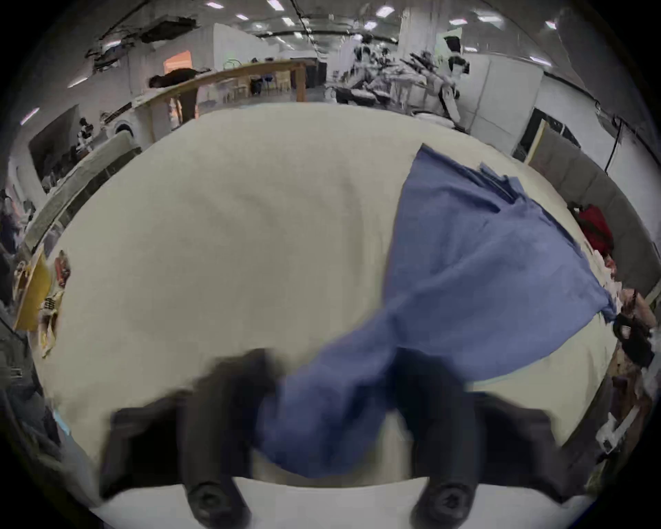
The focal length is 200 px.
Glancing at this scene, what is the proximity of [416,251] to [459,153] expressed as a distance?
0.452 m

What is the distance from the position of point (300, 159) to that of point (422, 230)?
195 millimetres

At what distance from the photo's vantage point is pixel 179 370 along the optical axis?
9.1 centimetres

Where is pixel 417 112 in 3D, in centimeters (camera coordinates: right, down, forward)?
(107.6, -189.6, 179.2)

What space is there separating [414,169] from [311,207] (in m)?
0.186

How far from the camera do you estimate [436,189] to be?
0.763 ft

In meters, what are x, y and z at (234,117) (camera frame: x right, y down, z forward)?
(-0.343, -0.528, 0.514)

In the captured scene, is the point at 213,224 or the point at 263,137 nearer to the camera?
the point at 213,224

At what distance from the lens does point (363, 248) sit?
15.9cm

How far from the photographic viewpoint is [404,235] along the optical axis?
0.172 metres

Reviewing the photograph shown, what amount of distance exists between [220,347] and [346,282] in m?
0.098

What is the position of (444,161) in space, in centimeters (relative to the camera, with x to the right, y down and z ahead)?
(20.3, -18.5, 28.0)

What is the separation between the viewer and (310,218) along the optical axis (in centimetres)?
17.6

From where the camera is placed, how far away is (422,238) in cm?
17.3

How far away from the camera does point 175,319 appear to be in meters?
0.111

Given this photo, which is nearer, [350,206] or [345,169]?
[350,206]

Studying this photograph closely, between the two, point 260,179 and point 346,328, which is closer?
point 346,328

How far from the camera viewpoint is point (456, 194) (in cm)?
23.9

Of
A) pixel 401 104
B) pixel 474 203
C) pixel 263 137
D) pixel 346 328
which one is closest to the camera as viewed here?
pixel 346 328

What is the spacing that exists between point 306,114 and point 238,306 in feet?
2.009

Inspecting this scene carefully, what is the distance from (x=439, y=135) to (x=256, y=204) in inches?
25.32

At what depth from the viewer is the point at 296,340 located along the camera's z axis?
4.49 inches

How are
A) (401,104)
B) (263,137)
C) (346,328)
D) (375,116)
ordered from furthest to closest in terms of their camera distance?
(401,104), (375,116), (263,137), (346,328)
